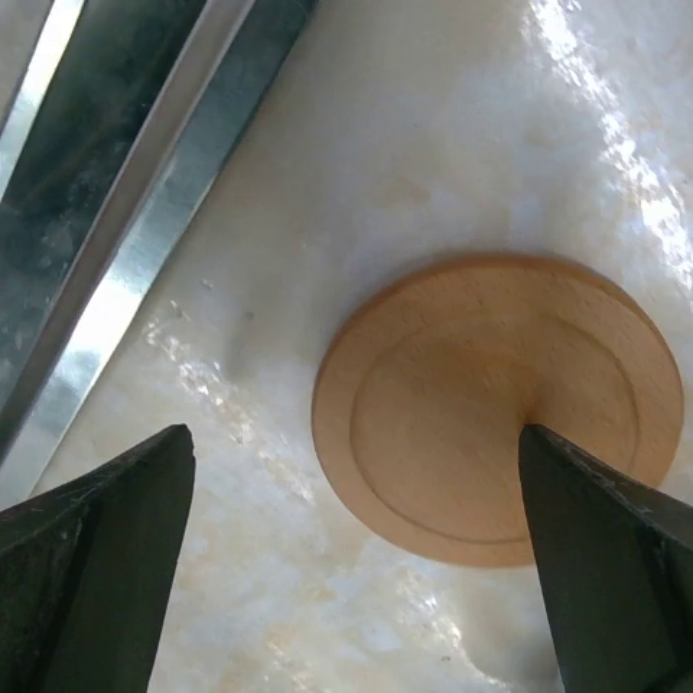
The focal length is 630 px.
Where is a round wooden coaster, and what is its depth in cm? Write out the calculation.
Pixel: (501, 342)
Edge pixels: (341, 497), (642, 311)
Size in the image = sqrt((642 - 341)**2 + (497 - 311)**2) = 354 px
Physical size ~ 8.8 cm
Distance = focal length * physical size / size in the image = 630 * 8.8 / 354 = 15.7 cm
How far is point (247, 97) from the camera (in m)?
0.120
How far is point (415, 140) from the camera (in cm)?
12.7
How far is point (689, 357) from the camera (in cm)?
14.5
